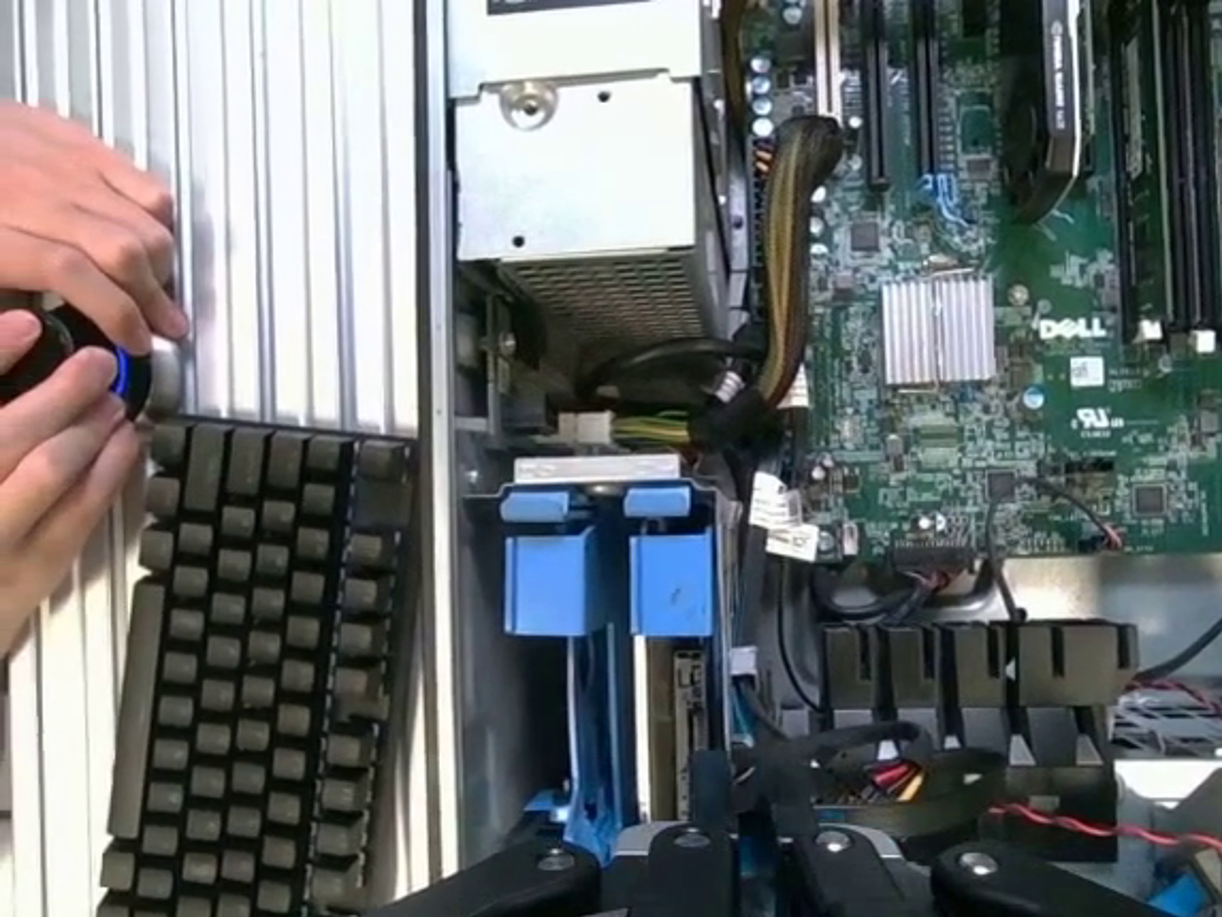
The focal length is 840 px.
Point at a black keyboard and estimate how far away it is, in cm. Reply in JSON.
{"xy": [271, 608], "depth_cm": 36.4}
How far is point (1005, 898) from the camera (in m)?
0.092
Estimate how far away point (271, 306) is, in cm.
40.7
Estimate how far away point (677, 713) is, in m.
0.226
